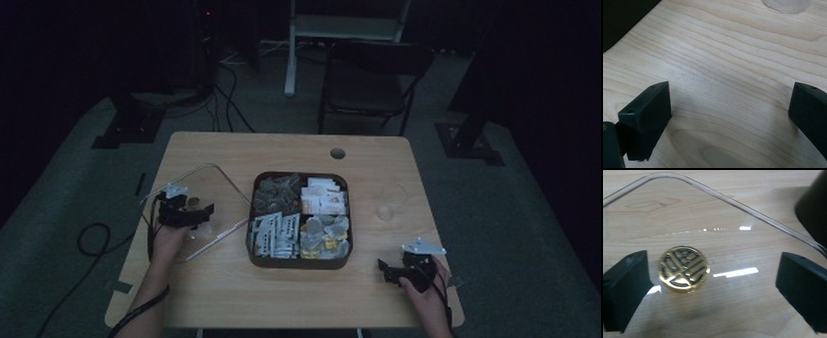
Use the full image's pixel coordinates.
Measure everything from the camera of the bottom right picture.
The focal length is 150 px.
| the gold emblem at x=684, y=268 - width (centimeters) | 3 |
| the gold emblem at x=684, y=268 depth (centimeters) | 10 |
